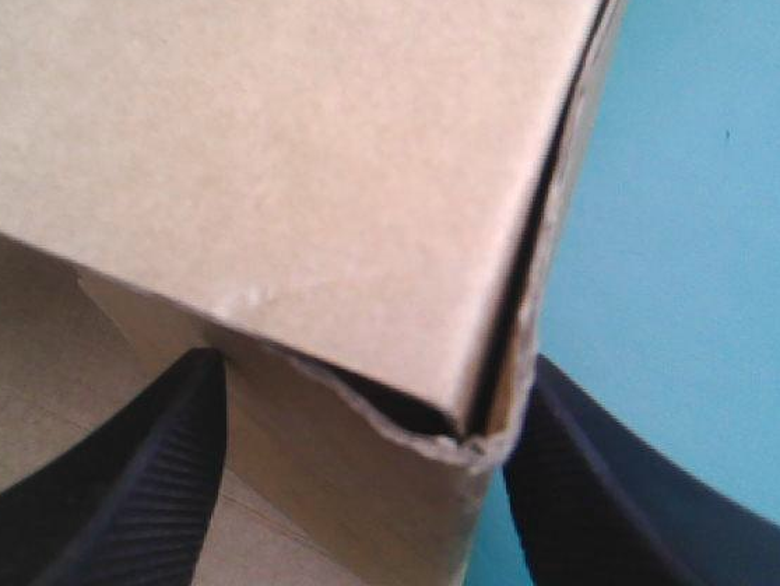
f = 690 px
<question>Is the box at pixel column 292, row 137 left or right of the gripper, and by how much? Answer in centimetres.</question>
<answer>left: 1.1</answer>
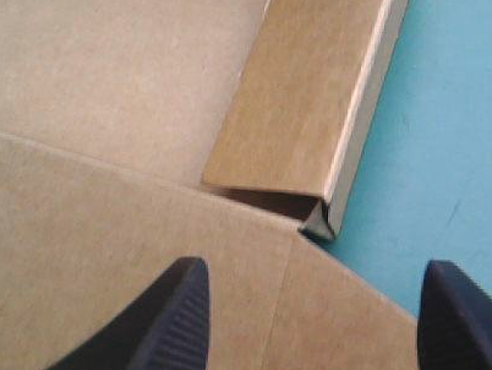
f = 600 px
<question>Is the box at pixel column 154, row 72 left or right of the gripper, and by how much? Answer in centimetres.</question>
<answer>left: 8.6</answer>
